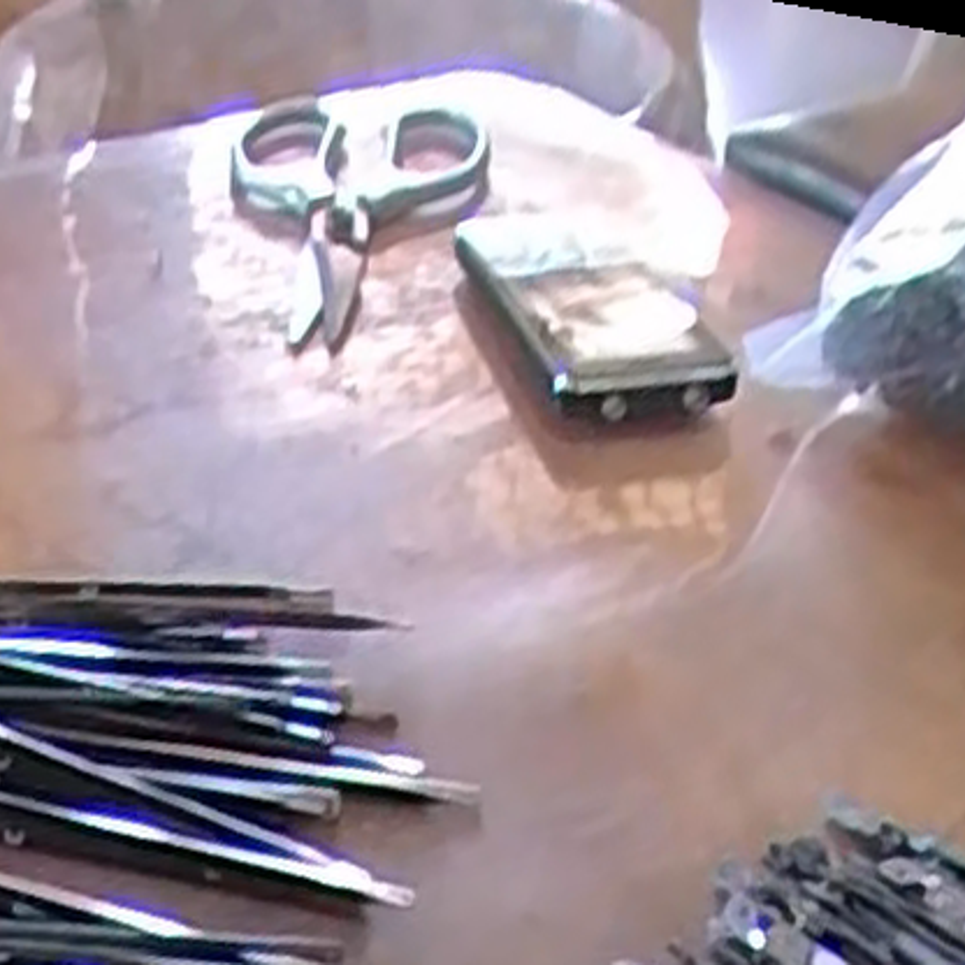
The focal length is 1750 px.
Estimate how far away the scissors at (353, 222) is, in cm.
61.6
